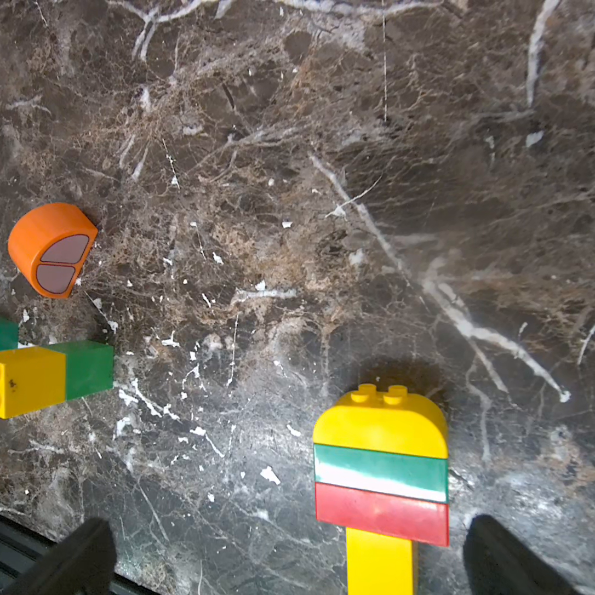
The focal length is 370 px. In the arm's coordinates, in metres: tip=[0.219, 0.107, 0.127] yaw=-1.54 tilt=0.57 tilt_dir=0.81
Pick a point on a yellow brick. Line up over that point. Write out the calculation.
Yellow brick: pixel (18, 381)
Spot straight below the gripper: (368, 429)
Gap right in the picture ~ -0.205 m
Gap up in the picture ~ 0.010 m
Picture right, in the arm's axes = (cos(yaw), sin(yaw)) = (cos(-1.54), sin(-1.54)) = (0.031, -1.000)
Picture up, in the arm's axes = (-sin(yaw), cos(yaw)) = (1.000, 0.031)
Move = gap right * picture right + gap up * picture up = -0.205 * (0.031, -1.000) + 0.010 * (1.000, 0.031) = (0.004, 0.205) m
Goal = tip + move = (0.219, 0.107) + (0.004, 0.205) = (0.223, 0.312) m
Distance to move = sqrt(0.004**2 + 0.205**2) = 0.205 m
Lined up to begin with (within 0.02 m)? 0.205 >= 0.02, so no
